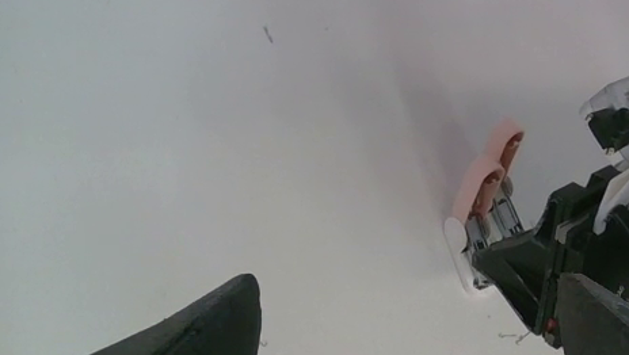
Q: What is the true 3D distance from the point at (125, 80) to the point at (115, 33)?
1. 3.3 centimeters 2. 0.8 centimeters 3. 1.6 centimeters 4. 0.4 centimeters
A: 1
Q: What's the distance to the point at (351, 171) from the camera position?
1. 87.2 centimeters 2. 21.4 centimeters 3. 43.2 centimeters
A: 3
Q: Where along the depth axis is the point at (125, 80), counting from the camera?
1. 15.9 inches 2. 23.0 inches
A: 1
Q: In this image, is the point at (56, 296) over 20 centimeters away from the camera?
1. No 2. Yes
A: 2
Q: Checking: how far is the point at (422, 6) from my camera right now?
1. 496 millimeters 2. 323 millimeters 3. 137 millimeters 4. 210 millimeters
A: 1
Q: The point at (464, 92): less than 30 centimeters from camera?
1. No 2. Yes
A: 1
